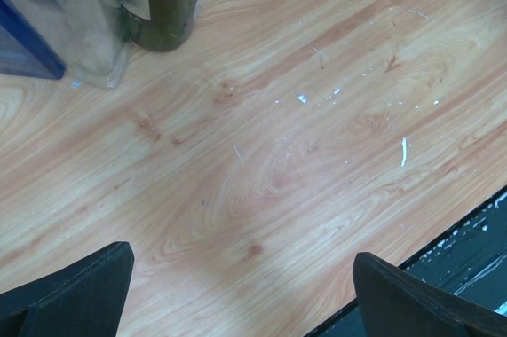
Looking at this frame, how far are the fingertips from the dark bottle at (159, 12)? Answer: 229mm
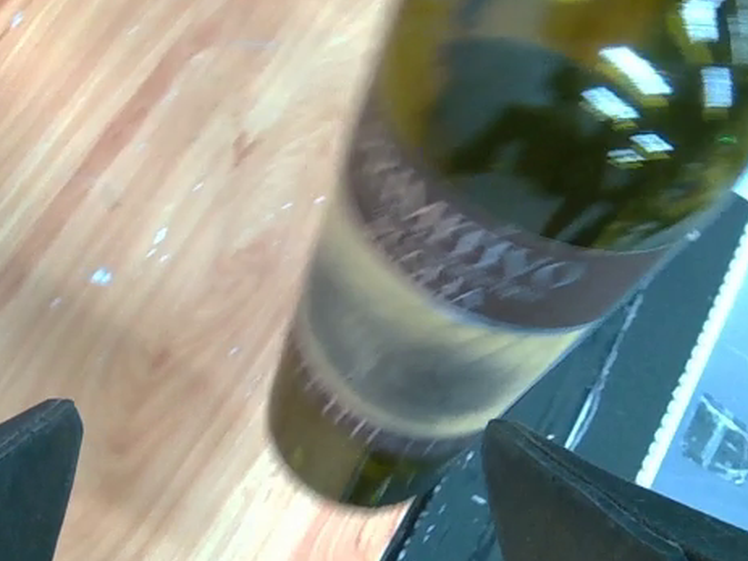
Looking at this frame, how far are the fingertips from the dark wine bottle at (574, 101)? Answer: 83mm
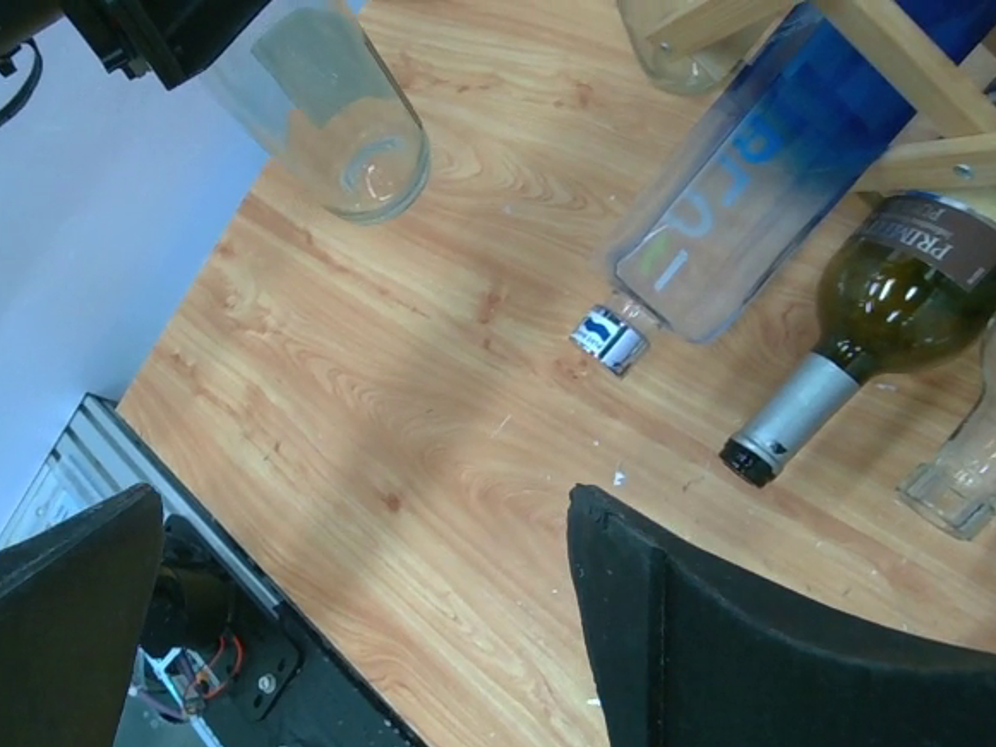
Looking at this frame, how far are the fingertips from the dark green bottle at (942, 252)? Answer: 315mm
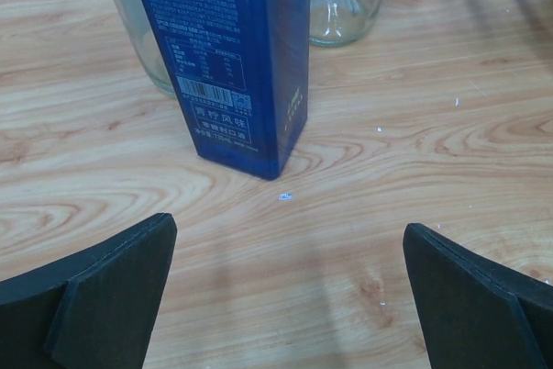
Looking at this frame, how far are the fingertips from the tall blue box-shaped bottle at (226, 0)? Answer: 90mm
